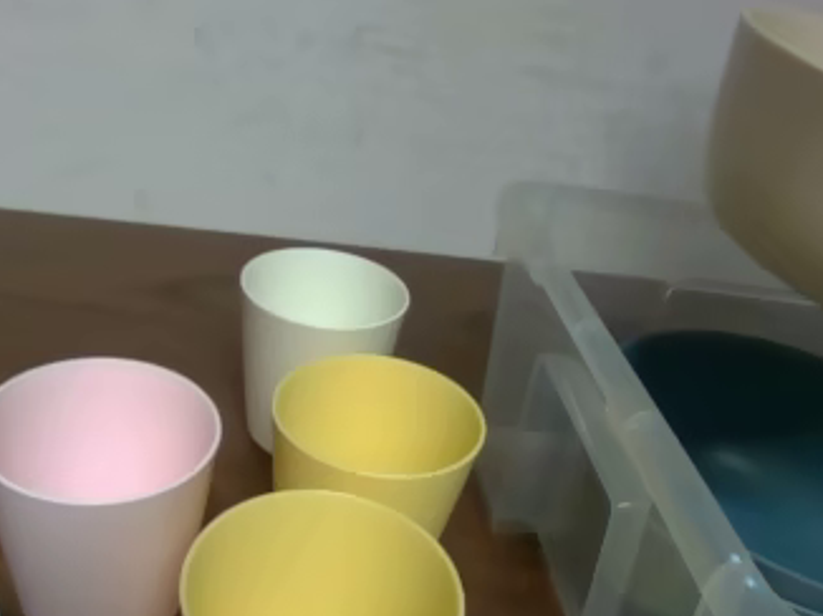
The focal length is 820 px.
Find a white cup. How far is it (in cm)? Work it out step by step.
Pixel: (324, 299)
Opposite edges: (243, 351), (392, 345)
Span in the image = √((392 − 243)² + (351 − 345)²) = 149 px
Physical span ≈ 6.6 cm
Depth = focal length × physical span / span in the image = 820 × 6.6 / 149 = 36.3 cm
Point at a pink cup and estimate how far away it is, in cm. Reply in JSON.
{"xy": [94, 438], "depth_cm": 29.5}
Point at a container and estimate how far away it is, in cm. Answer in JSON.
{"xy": [627, 271], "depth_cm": 38.5}
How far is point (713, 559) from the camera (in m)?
0.178
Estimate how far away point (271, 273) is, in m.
0.377
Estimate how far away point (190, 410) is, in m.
0.284
